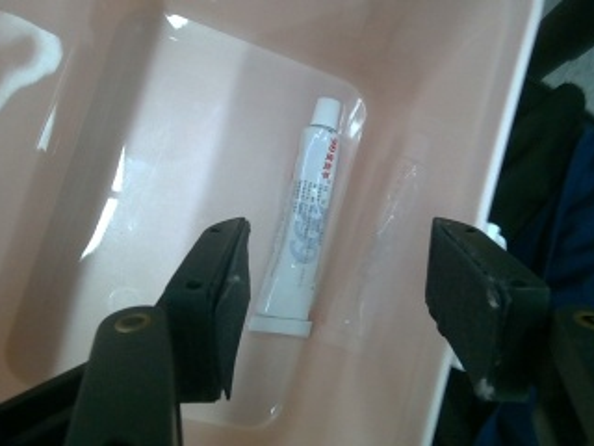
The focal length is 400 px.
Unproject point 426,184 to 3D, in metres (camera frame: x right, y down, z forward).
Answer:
(0.048, -0.014, 0.149)

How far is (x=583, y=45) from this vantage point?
40.6 centimetres

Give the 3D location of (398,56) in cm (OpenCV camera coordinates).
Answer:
(4.8, -7.8, 18.8)

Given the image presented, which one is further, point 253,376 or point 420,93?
point 253,376

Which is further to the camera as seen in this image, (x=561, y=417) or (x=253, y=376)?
(x=253, y=376)

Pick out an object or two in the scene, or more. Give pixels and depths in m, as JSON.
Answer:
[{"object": "small white plastic tube", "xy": [307, 222], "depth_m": 0.216}]

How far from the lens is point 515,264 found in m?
0.076

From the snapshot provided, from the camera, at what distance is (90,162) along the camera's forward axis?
0.671ft

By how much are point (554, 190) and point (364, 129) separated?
0.179 metres

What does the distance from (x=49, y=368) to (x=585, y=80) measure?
4.280 ft

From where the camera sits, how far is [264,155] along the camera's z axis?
8.87 inches

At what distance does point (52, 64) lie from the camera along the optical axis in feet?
0.627

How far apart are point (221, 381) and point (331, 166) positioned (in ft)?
0.522

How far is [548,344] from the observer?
67 millimetres

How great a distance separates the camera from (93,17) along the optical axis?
0.201 m

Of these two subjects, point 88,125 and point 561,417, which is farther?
point 88,125

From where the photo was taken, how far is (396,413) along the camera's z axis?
12.4 cm

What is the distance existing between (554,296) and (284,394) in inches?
8.16
